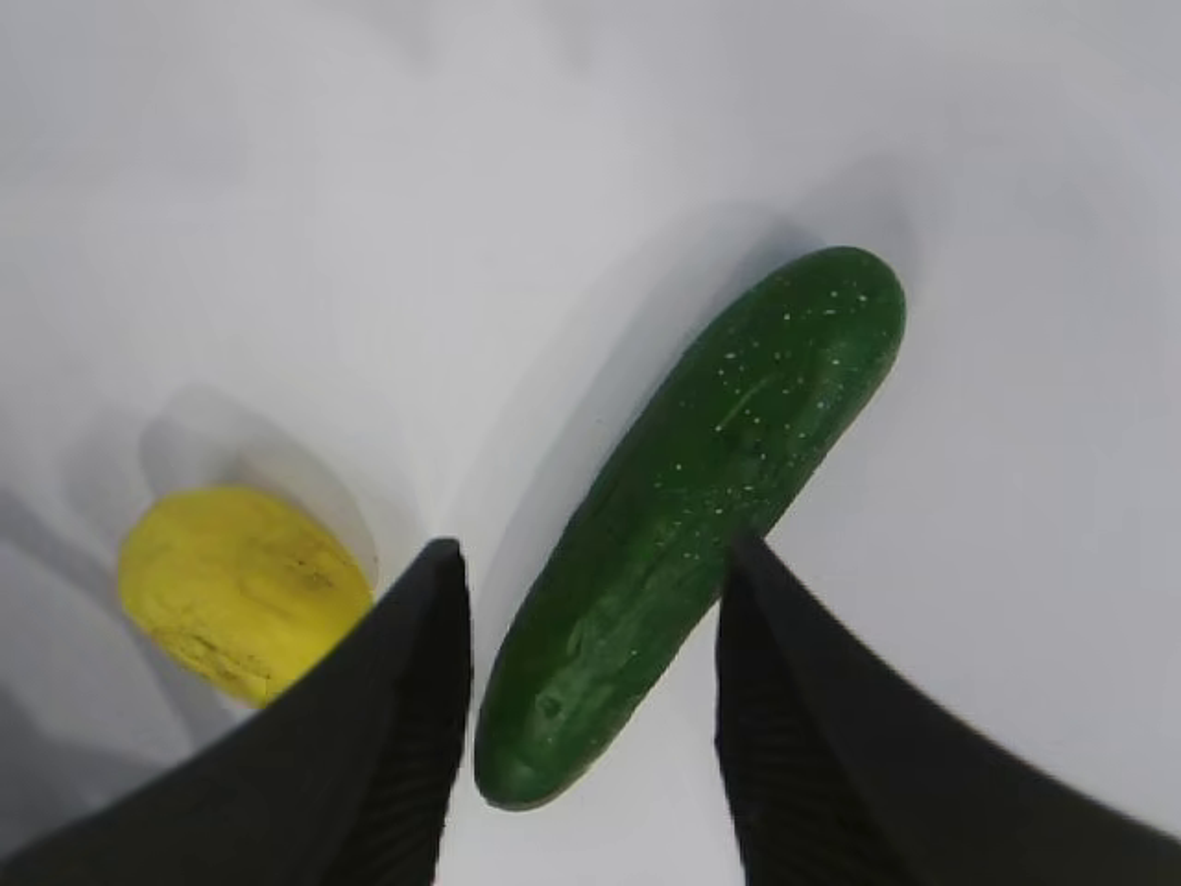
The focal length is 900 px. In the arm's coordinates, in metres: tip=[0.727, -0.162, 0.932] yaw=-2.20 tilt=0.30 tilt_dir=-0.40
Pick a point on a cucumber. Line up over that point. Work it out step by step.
Cucumber: at (692, 526)
Going straight down, the gripper lands at: (609, 445)
Error right in the picture ≈ 0.021 m
Error up in the picture ≈ -0.017 m
Picture right, in the arm's axes = (cos(yaw), sin(yaw)) = (cos(-2.20), sin(-2.20)) = (-0.589, -0.808)
Picture up, in the arm's axes = (-sin(yaw), cos(yaw)) = (0.808, -0.589)
Move = error right × picture right + error up × picture up = 0.021 × (-0.589, -0.808) + (-0.017) × (0.808, -0.589) = (-0.026, -0.007) m
Goal = tip + move = (0.727, -0.162) + (-0.026, -0.007) = (0.701, -0.169) m
Length of the move = √((-0.026)² + (-0.007)²) = 0.027 m
Lined up before the move (within 0.02 m)? 0.027 ≥ 0.02, so no
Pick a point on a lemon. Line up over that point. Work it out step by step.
Lemon: at (237, 587)
Going straight down, the gripper lands at: (609, 445)
Error right in the picture ≈ -0.091 m
Error up in the picture ≈ -0.032 m
Picture right, in the arm's axes = (cos(yaw), sin(yaw)) = (cos(-2.20), sin(-2.20)) = (-0.589, -0.808)
Picture up, in the arm's axes = (-sin(yaw), cos(yaw)) = (0.808, -0.589)
Move = error right × picture right + error up × picture up = -0.091 × (-0.589, -0.808) + (-0.032) × (0.808, -0.589) = (0.028, 0.092) m
Goal = tip + move = (0.727, -0.162) + (0.028, 0.092) = (0.755, -0.070) m
Length of the move = √(0.028² + 0.092²) = 0.096 m
Lined up before the move (within 0.02 m)? 0.096 ≥ 0.02, so no
